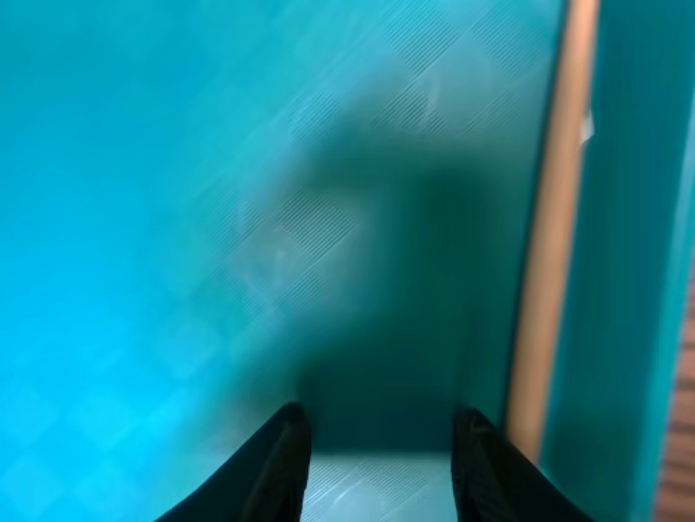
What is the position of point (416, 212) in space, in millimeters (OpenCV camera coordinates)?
(13, -9, 90)

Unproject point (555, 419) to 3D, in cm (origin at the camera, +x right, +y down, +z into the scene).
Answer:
(4.2, 3.2, 9.2)

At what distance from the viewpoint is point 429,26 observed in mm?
84

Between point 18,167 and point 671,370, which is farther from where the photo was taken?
point 18,167

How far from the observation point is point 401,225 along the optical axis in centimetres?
9.1

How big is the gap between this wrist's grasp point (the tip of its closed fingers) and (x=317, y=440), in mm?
14

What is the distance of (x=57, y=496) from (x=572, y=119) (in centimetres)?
13.5

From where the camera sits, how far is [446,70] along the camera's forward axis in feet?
0.280

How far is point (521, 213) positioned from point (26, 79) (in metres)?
0.099

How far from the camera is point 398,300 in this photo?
93 mm

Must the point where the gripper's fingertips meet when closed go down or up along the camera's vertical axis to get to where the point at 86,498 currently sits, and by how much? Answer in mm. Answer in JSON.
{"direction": "down", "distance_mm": 19}

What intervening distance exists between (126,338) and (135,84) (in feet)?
0.167

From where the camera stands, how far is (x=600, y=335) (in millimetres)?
83

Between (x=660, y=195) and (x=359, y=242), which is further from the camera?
(x=359, y=242)

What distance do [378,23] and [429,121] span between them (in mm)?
20

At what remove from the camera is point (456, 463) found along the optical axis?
3.66 inches

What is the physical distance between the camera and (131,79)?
9.3 centimetres

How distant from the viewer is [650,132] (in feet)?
0.239

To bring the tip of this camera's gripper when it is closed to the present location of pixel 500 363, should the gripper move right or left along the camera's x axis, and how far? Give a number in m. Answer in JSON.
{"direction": "right", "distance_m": 0.025}

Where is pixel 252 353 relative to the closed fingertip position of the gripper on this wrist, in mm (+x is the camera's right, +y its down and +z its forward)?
(-26, -15, 4)

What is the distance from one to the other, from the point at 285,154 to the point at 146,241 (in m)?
0.033

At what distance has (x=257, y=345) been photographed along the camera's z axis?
9.8 cm

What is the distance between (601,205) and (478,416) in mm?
45

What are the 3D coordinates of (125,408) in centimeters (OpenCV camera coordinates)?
(-4.7, 3.2, 10.4)

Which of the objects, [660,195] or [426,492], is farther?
[426,492]
